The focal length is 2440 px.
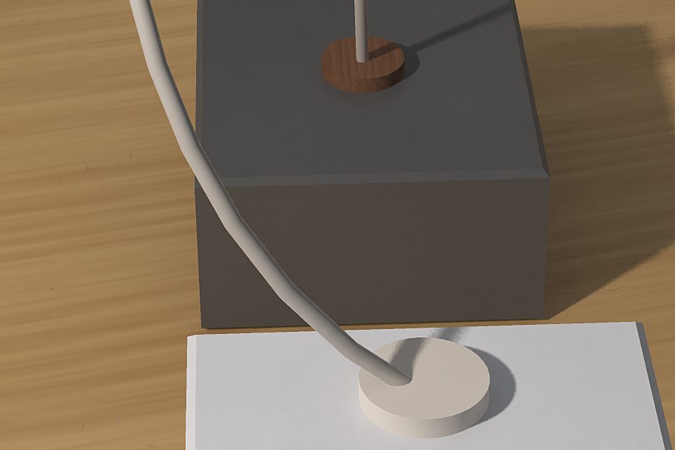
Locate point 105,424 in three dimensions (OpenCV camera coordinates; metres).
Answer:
(-0.067, 0.057, 0.702)

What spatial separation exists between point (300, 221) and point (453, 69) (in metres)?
0.078

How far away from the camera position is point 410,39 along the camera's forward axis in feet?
2.529

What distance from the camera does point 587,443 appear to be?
19.19 inches

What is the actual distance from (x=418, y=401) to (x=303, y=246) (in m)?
0.233

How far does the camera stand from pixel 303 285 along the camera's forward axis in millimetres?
728

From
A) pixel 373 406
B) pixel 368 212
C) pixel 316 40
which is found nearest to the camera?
pixel 373 406

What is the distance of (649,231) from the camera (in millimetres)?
779

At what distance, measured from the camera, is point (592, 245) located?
30.44 inches

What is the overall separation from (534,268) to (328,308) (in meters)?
0.063

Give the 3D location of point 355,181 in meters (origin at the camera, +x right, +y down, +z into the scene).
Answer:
(0.005, -0.013, 0.708)

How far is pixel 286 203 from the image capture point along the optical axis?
711mm

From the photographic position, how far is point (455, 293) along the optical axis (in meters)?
0.732

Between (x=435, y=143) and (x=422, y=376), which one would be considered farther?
(x=435, y=143)

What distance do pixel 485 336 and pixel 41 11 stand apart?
16.47 inches

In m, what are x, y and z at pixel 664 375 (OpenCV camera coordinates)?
(0.096, 0.044, 0.719)

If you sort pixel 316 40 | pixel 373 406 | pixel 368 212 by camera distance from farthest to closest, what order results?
pixel 316 40, pixel 368 212, pixel 373 406

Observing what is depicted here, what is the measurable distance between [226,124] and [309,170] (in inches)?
1.39

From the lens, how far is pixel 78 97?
33.38 inches

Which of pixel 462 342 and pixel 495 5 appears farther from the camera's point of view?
pixel 495 5

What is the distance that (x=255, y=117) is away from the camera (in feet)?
2.407

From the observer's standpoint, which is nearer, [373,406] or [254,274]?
[373,406]

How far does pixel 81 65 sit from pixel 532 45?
0.162 metres
